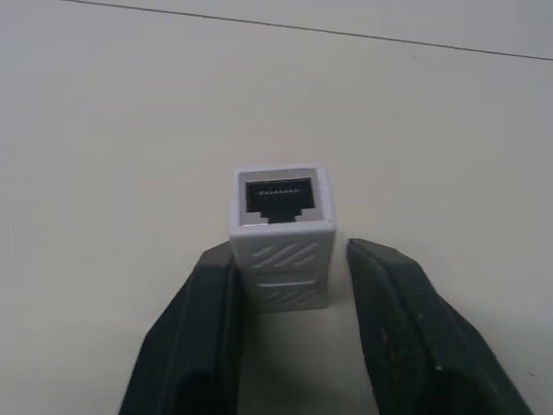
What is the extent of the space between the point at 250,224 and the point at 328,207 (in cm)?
1.7

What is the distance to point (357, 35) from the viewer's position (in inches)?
6.86

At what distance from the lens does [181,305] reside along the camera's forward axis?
0.070 meters

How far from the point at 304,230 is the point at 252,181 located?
1.8cm

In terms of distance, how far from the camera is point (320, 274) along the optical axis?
9.1 centimetres

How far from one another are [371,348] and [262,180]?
0.147 feet

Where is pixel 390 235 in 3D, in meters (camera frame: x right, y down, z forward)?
(0.030, 0.007, 0.102)

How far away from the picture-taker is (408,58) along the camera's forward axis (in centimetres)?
16.4

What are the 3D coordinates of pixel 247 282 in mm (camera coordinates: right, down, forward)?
(-7, 17, 89)

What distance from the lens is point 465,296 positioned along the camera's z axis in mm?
92

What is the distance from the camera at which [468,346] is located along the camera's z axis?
0.203ft

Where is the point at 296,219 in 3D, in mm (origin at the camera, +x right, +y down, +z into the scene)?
(4, 2, 81)

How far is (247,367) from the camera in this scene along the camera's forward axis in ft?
0.278

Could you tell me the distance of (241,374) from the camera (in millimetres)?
82

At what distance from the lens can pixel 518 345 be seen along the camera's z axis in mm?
87

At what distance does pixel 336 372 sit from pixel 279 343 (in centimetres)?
1.4

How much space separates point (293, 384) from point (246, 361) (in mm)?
11
